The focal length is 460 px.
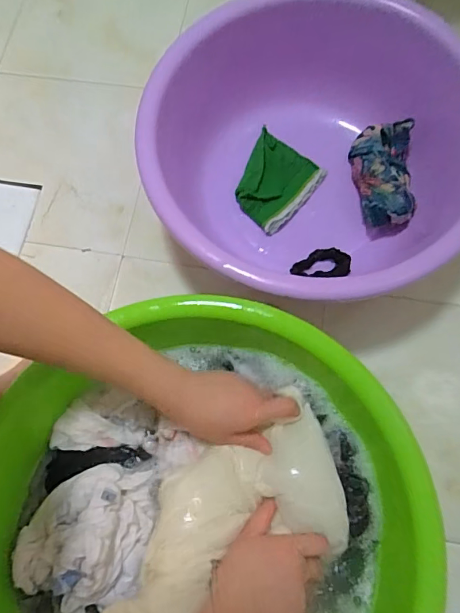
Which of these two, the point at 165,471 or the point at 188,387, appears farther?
the point at 165,471

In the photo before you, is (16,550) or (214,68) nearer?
(16,550)

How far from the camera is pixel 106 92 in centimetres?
75.7

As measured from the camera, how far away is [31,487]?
1.636 feet

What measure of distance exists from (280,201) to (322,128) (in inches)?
5.18

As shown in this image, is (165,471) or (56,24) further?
(56,24)

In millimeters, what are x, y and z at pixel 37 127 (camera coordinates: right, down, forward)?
(-320, -297, 760)

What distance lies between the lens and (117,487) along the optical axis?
472 millimetres

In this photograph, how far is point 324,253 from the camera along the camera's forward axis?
25.42 inches

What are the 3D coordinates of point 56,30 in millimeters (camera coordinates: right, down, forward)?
(-312, -496, 819)

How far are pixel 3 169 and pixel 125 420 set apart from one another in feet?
1.538

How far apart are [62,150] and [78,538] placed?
0.579 metres

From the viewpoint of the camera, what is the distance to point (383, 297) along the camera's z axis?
2.039ft

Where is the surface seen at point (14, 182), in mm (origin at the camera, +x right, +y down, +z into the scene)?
(-339, -196, 719)

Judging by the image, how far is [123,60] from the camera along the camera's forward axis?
0.772m

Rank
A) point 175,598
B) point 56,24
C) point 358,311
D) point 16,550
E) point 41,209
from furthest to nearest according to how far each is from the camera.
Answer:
point 56,24, point 41,209, point 358,311, point 16,550, point 175,598

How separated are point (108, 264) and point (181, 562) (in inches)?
16.10

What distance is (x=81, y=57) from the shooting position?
78.2cm

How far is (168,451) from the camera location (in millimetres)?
506

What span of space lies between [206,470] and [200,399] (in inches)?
3.68

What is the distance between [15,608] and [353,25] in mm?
775

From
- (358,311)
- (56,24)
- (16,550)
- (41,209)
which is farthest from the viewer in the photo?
(56,24)

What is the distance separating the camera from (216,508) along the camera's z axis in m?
0.460
